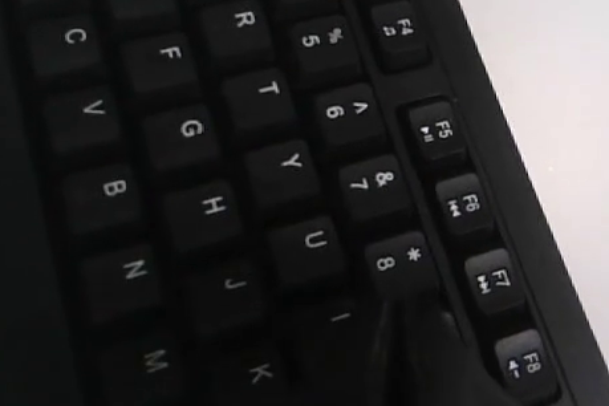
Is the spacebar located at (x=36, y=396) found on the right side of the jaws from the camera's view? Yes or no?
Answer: no
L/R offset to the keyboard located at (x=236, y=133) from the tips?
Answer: left by 3.5 cm
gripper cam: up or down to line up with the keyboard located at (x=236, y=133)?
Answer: up
